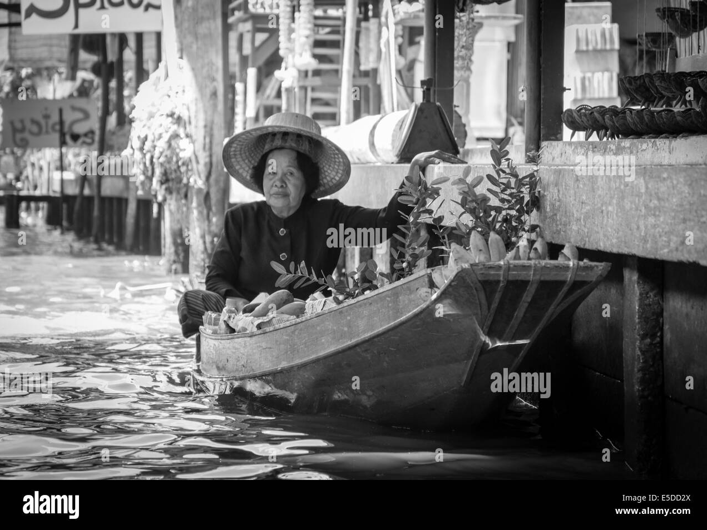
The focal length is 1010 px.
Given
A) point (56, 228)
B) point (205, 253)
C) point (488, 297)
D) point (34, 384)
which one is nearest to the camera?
point (488, 297)

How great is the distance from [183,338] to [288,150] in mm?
2474

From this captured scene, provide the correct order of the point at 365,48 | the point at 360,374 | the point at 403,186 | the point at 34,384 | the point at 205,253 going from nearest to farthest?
the point at 360,374 < the point at 403,186 < the point at 34,384 < the point at 205,253 < the point at 365,48

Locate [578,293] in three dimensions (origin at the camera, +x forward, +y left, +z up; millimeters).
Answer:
(3537, -791, -100)

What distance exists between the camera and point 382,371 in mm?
4004

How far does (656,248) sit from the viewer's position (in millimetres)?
3198

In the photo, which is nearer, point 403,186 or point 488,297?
point 488,297

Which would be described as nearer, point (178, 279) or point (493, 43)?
point (178, 279)

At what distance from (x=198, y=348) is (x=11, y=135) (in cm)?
1175

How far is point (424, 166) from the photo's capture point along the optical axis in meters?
5.28

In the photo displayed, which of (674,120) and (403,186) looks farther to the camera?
(403,186)

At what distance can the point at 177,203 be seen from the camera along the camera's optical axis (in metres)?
10.6

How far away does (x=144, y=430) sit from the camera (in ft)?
14.9

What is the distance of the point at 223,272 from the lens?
17.8ft

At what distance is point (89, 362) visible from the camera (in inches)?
255

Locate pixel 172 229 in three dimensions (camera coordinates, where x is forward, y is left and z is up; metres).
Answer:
(11.12, 1.99, 0.39)

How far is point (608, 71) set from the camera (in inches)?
467

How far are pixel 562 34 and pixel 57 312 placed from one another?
5.69 meters

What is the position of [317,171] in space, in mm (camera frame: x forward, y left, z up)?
(5649, 203, 524)

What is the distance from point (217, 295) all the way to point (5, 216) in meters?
14.9

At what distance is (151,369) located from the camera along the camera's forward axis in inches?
245

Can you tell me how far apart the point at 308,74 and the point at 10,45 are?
6.09 meters

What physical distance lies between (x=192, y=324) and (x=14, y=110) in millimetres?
11978
